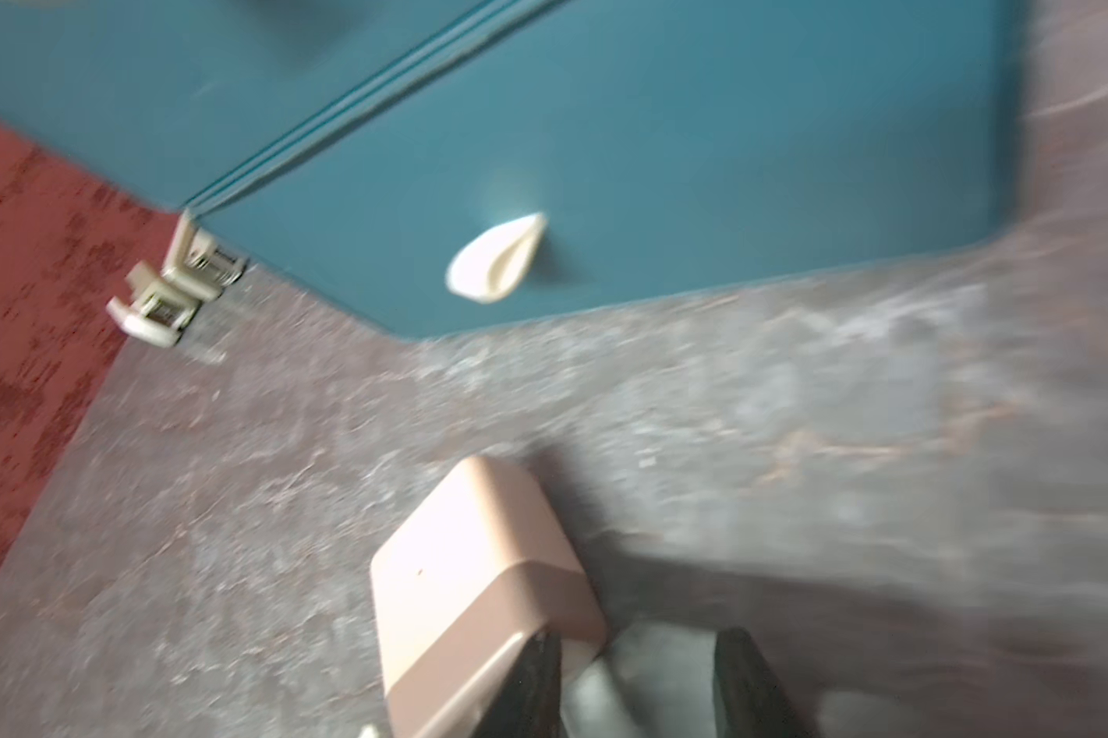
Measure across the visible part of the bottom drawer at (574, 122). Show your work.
Real size: about 13.3 cm
Endpoints: (290, 171), (1019, 48)
Size in the image = sqrt((1019 - 290)^2 + (171 - 48)^2) = 739 px
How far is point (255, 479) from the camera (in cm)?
22.6
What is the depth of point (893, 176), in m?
0.091
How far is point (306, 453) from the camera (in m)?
0.211
